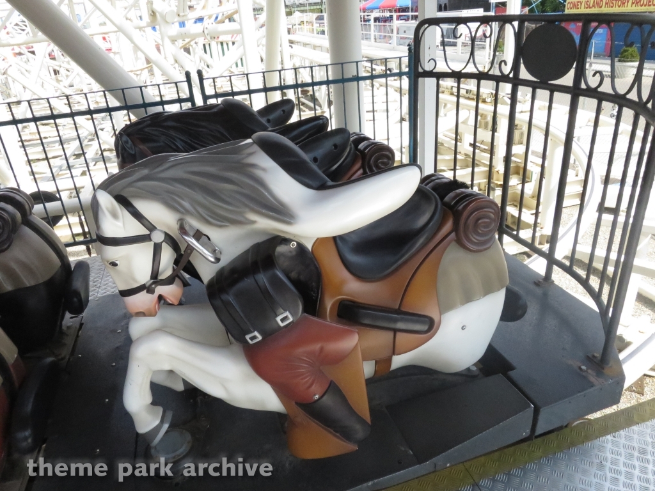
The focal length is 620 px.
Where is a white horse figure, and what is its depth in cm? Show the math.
Pixel: (233, 227)
Edges: (105, 263), (505, 270)
Apparent size = √((505 - 105)² + (270 - 263)²) = 400 px
Real size ≈ 135.1 cm
Distance = focal length · real size / apparent size = 620 · 135.1 / 400 = 209.4 cm
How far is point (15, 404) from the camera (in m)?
2.624
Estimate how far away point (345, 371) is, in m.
2.313
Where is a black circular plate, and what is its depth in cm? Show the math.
Pixel: (549, 52)
Edges: (537, 79), (561, 25)
Apparent size = √((561 - 537)² + (79 - 25)²) = 59 px
Real size ≈ 27.2 cm
Distance = focal length · real size / apparent size = 620 · 27.2 / 59 = 285.8 cm
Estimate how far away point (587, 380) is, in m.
2.705
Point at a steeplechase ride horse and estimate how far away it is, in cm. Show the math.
Pixel: (295, 282)
Edges: (108, 270), (517, 296)
Apparent size = √((517 - 108)² + (296 - 270)²) = 410 px
Real size ≈ 147.8 cm
Distance = focal length · real size / apparent size = 620 · 147.8 / 410 = 223.5 cm
